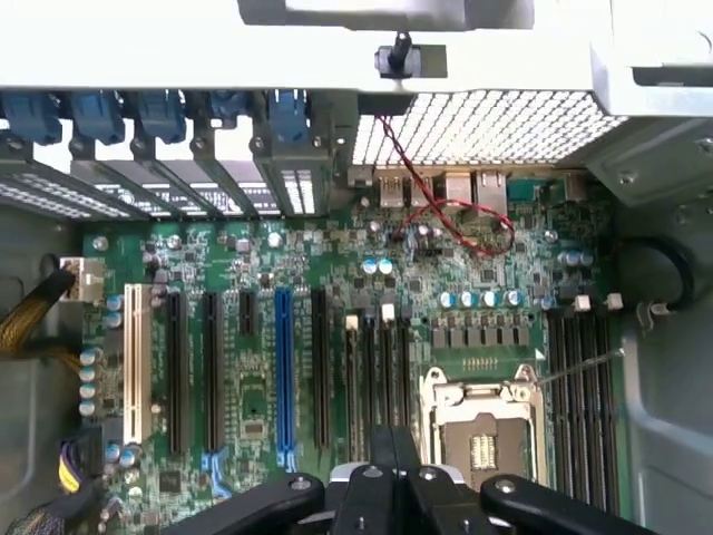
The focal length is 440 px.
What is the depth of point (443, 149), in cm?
20.9
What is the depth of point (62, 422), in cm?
23.8
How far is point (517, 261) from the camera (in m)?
0.27
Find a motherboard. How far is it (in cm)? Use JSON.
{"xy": [251, 346], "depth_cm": 25.6}
